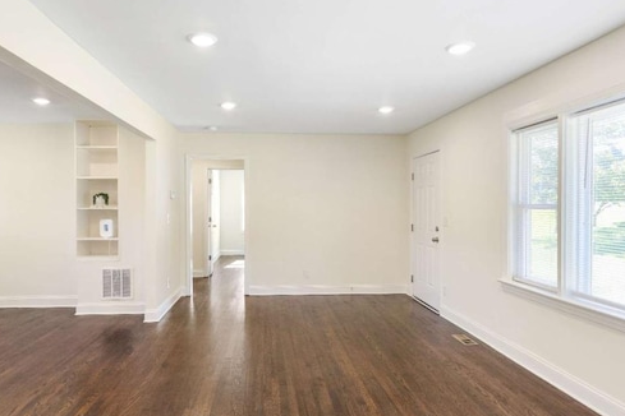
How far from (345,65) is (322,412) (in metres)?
2.54

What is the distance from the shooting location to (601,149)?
2.67m

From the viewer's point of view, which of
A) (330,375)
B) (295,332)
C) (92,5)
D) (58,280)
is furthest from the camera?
(58,280)

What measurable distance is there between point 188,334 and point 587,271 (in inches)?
140

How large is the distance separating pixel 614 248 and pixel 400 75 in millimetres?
1961

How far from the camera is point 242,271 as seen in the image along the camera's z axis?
304 inches

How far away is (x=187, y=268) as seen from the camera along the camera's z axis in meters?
5.40

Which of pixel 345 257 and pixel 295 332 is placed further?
pixel 345 257

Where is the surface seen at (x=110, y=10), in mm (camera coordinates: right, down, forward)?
(-1138, -1108, 1936)

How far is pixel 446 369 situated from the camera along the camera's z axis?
10.4 ft

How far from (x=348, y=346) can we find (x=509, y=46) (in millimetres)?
2851

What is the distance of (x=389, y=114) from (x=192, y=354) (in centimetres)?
345

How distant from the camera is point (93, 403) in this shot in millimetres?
2411

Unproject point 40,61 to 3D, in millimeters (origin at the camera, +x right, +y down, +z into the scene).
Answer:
(-1551, -832, 1927)

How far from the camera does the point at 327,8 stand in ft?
6.65

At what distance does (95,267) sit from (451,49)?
4573mm

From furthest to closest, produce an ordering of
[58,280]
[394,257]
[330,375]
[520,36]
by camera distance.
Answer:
1. [394,257]
2. [58,280]
3. [330,375]
4. [520,36]

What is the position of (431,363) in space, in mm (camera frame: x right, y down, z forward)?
(1025, 1363, 3280)

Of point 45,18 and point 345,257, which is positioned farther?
point 345,257

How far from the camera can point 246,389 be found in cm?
267

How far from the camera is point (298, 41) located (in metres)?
2.41

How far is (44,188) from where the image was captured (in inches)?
182

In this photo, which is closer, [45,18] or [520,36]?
[45,18]
